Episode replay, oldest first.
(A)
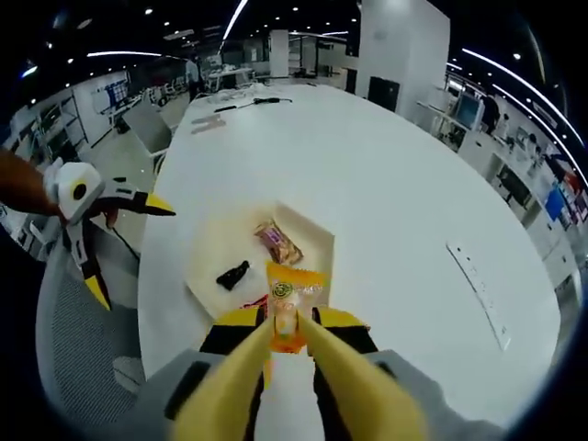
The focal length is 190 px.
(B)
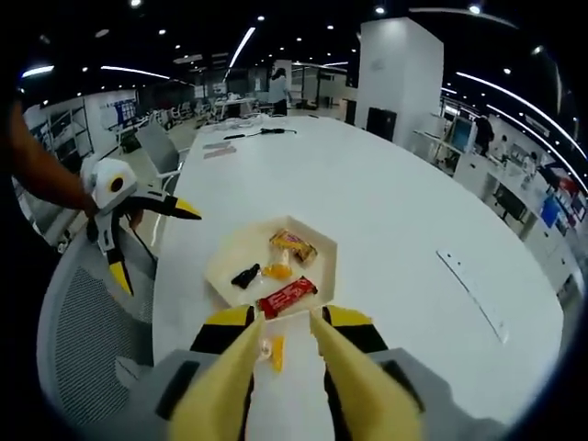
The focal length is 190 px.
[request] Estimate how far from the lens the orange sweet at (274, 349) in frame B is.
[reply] 0.204 metres.
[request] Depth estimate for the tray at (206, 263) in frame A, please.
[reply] 0.270 metres.
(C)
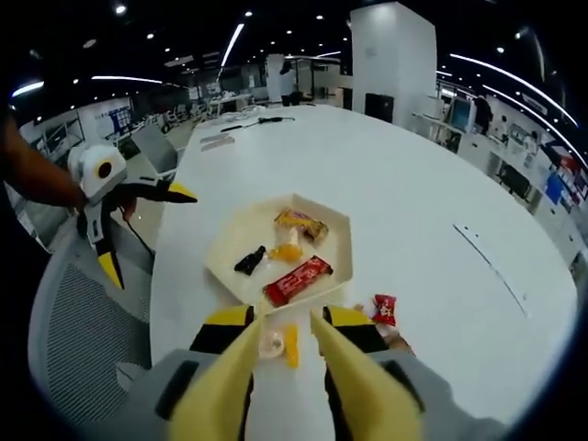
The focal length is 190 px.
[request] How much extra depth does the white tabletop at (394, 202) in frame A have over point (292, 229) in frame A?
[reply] 0.064 metres.
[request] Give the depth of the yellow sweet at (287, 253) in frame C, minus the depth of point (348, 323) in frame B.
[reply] 0.186 metres.
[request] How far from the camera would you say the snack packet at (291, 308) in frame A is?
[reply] 0.117 metres.
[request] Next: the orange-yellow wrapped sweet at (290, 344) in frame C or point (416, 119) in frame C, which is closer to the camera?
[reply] The orange-yellow wrapped sweet at (290, 344) in frame C.
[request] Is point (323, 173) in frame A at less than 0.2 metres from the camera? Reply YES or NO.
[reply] NO.
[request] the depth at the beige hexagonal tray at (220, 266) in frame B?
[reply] 0.305 metres.
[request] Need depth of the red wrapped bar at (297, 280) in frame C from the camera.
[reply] 0.233 metres.
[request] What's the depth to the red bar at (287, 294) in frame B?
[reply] 0.268 metres.
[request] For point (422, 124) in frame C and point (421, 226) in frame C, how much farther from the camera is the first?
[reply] 1.814 metres.
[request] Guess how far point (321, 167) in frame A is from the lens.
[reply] 0.457 metres.
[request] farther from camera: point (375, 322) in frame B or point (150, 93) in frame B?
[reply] Point (150, 93) in frame B.
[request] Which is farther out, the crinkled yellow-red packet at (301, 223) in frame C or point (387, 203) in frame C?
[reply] Point (387, 203) in frame C.
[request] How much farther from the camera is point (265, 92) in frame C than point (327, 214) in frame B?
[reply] 4.823 metres.
